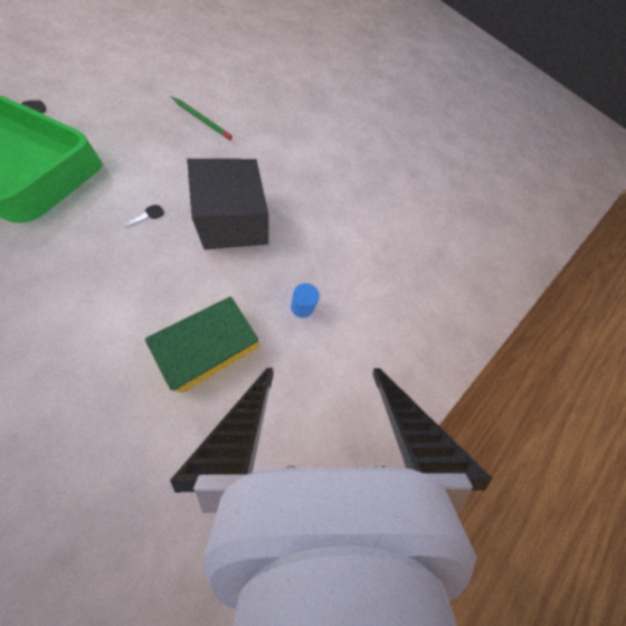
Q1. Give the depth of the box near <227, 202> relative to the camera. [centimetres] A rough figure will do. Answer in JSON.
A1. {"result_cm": 28}

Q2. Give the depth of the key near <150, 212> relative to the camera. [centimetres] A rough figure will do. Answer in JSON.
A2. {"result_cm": 33}

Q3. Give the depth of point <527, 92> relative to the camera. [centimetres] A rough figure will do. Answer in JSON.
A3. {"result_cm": 71}

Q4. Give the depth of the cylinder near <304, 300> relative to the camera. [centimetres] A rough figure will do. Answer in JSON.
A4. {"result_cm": 28}

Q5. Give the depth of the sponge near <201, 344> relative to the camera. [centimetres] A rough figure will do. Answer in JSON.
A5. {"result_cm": 24}

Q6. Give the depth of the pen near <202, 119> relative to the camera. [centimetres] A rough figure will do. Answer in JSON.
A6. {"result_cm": 41}

